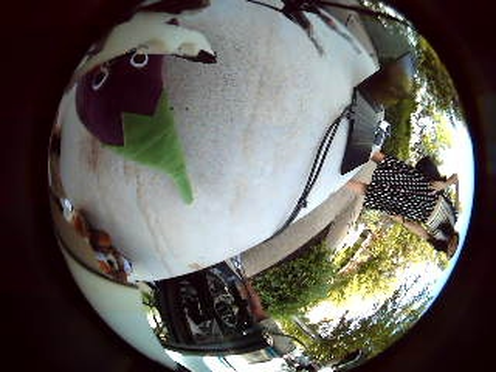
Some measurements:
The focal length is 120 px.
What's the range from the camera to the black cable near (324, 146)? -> About 0.227 m from the camera.
